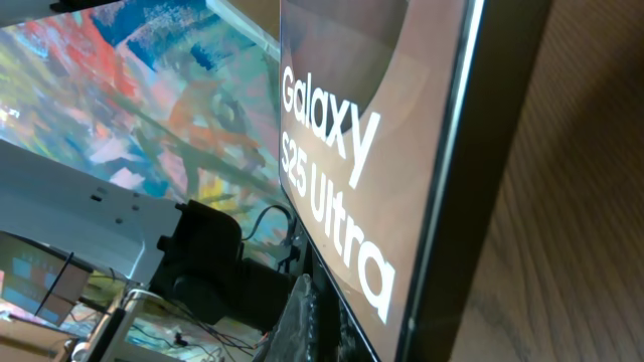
Q: distance between point (272, 328) and point (67, 216) in inches? Roughly is fine. Answer in a sentence.
The real-world distance between point (272, 328) and point (67, 216) is approximately 8 in.

If I'm looking through this camera, how far away is point (231, 200) in inches? Roughly is fine. Answer in a sentence.
The distance between the lens and point (231, 200) is 46 in.

Estimate how far from the lens point (546, 117) is. Measure in inches. Roughly is fine. Answer in a sentence.
The camera sees point (546, 117) at a depth of 10 in.

what is distance of point (272, 328) to the camera
Measure in inches. Roughly is fine. Answer in a sentence.
The distance between the lens and point (272, 328) is 12 in.

What depth does the camera see point (67, 216) at in inches? Roughly is fine. Answer in a sentence.
By my estimate, point (67, 216) is 10 in from the camera.

Could you estimate how far point (36, 207) is from the camera in inches? Roughly is fine. Answer in a sentence.
The camera sees point (36, 207) at a depth of 9 in.

Point (23, 248) is how far from the camera in inches? Roughly is fine. Answer in a sentence.
Point (23, 248) is at a depth of 52 in.

From the camera, how far is point (552, 59) in inches? Roughly is fine. Answer in a sentence.
The distance between the lens and point (552, 59) is 11 in.

